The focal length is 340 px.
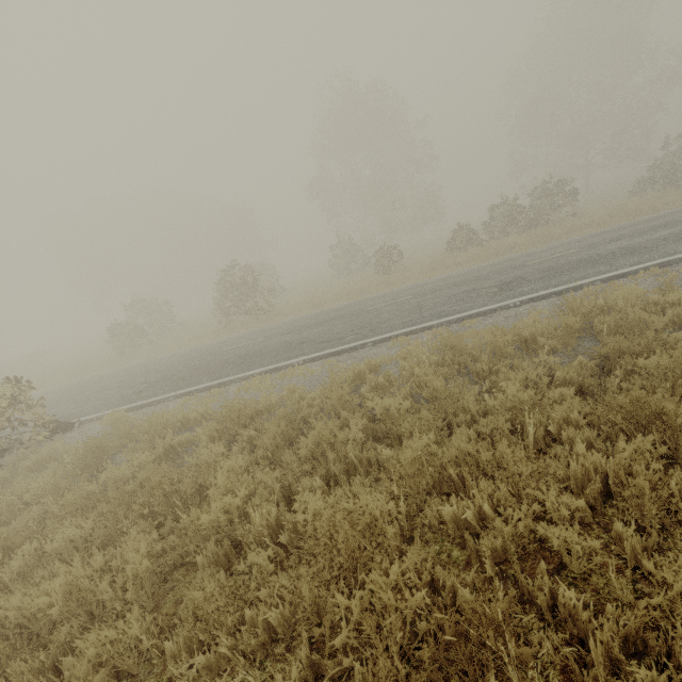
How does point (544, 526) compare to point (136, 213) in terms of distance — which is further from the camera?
point (136, 213)

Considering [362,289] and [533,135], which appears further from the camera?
[533,135]

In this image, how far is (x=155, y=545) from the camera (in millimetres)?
3795

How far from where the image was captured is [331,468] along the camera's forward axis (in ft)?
14.5

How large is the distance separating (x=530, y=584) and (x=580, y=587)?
42 centimetres

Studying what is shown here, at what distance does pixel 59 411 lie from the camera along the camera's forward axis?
38.0 ft

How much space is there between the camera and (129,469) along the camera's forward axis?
5.64m

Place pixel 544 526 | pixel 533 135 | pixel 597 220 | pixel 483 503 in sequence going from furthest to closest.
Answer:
pixel 533 135 > pixel 597 220 > pixel 483 503 > pixel 544 526

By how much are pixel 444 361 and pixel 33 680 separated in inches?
244

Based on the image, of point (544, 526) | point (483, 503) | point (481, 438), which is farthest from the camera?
point (481, 438)

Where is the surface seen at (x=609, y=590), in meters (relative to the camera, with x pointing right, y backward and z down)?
(1.98, -2.52, 1.85)

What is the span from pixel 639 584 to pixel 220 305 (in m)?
19.6

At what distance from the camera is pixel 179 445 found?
6473 mm

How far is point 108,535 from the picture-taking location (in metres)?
4.41

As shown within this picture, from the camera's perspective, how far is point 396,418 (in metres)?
4.84

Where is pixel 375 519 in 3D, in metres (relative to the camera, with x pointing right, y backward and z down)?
(0.36, -3.53, 1.85)

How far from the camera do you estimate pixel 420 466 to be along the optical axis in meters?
3.73

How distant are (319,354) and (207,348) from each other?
7368 millimetres

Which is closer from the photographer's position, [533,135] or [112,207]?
[533,135]
